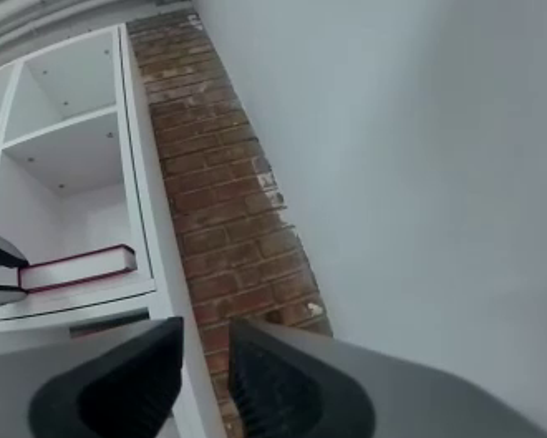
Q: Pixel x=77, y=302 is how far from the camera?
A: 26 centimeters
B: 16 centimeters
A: A
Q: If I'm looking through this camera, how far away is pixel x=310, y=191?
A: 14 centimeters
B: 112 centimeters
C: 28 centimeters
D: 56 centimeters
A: D
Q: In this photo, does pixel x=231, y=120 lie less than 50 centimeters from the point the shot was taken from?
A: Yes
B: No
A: B
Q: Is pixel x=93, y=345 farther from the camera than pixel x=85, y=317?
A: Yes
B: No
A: B
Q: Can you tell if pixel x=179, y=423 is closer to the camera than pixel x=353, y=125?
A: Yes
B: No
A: A
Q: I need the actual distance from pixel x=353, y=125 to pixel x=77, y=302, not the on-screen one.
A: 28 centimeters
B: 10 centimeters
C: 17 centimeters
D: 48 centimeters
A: D
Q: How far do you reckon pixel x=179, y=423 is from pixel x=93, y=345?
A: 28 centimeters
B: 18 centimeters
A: A
